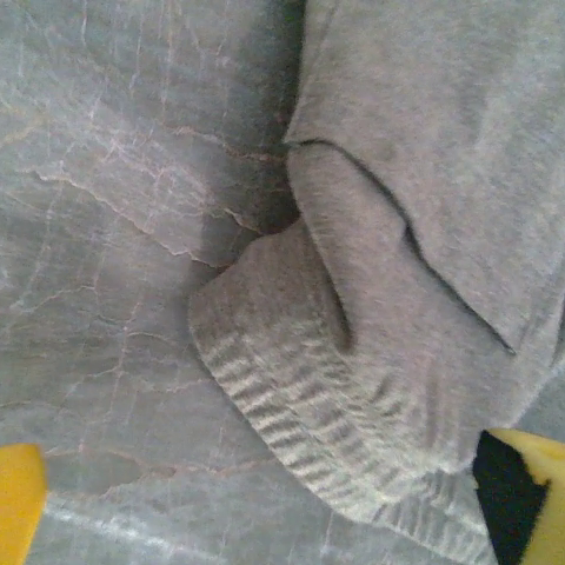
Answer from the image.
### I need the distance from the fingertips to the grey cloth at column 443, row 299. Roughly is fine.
106 mm

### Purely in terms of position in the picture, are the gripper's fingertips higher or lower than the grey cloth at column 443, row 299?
lower

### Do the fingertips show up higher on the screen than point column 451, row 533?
yes

